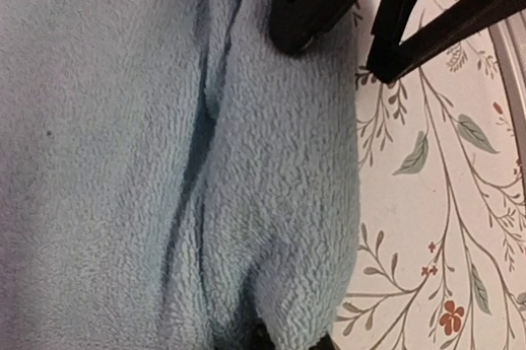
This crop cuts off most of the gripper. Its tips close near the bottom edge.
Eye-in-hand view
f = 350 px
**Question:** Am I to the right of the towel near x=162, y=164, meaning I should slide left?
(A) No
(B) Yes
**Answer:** (B)

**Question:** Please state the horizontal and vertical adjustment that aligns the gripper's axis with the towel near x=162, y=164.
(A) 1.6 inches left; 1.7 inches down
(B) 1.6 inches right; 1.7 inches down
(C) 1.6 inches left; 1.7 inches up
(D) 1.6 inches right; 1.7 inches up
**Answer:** (C)

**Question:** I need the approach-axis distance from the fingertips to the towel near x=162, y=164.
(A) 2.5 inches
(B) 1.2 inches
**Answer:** (B)

